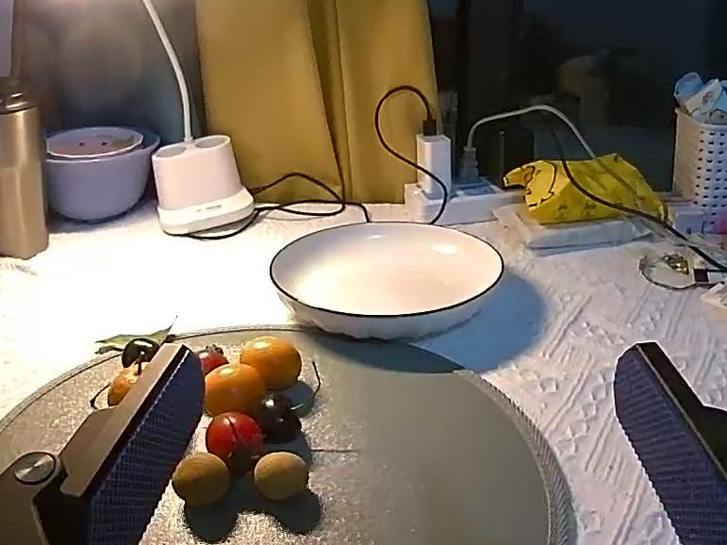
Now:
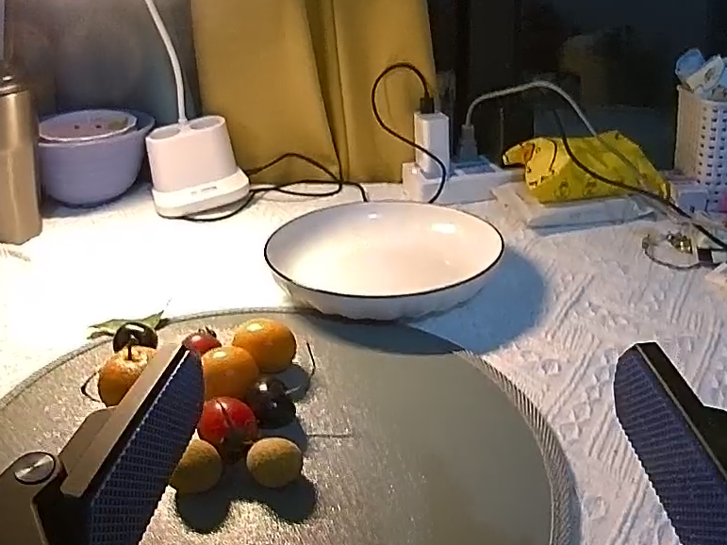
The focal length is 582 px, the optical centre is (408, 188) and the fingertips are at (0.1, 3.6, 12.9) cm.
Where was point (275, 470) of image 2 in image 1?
[280, 483]
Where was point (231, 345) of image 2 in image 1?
[238, 362]
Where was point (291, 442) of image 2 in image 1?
[297, 456]
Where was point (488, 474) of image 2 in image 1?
[487, 488]
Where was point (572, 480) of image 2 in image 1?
[569, 494]
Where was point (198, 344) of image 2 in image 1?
[205, 360]
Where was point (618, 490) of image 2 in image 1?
[612, 504]
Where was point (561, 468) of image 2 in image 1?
[558, 482]
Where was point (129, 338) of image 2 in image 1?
[138, 354]
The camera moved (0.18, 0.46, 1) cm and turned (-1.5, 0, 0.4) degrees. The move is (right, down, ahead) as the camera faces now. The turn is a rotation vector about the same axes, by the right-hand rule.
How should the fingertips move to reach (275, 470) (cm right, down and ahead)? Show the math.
Same point in image 1: (280, 483)
Lens distortion: too large to triangulate
Depth by eye ≈ 23.0 cm
Right of the camera ≈ -5.9 cm
Down from the camera ≈ 12.4 cm
From the fingertips = (right, down, depth) − fingertips = (-5.9, 12.4, 23.0) − (0.1, 3.6, 12.9) = (-6.0, 8.8, 10.1) cm
Would the fingertips close on that exact spot? no
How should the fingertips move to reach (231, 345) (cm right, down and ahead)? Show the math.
Same point in image 1: (238, 362)
Lens distortion: too large to triangulate
Depth by eye ≈ 31.8 cm
Right of the camera ≈ -10.3 cm
Down from the camera ≈ 9.1 cm
From the fingertips = (right, down, depth) − fingertips = (-10.3, 9.1, 31.8) − (0.1, 3.6, 12.9) = (-10.4, 5.5, 18.9) cm
Would the fingertips close on that exact spot? no
